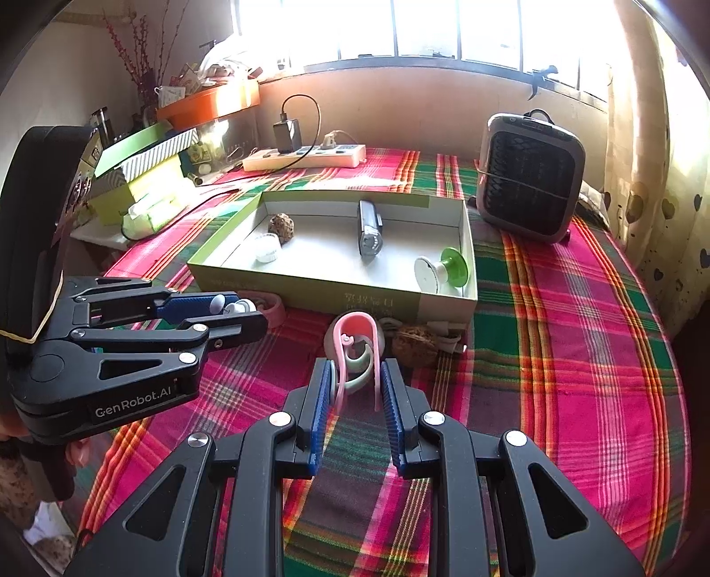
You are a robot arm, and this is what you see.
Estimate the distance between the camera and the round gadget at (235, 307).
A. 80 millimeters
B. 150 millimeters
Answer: B.
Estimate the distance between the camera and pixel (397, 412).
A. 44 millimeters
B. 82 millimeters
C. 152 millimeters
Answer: B.
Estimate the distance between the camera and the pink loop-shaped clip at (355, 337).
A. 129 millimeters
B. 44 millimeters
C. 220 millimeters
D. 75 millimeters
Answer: A.
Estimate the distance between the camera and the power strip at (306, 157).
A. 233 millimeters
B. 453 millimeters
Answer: B.
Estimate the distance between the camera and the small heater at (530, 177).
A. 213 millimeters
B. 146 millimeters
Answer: A.
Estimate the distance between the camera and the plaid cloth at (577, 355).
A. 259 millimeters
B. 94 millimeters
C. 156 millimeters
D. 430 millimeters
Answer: C.
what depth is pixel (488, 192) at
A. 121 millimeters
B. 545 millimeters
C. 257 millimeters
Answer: C.
